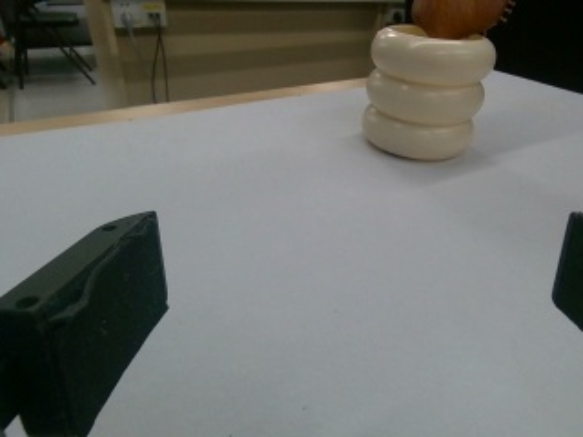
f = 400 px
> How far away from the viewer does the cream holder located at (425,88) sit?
roughly 31.8 centimetres
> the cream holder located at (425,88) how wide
roughly 9.8 centimetres
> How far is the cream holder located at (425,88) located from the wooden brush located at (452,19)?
roughly 6.5 centimetres
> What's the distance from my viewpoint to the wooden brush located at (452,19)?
roughly 32.6 centimetres
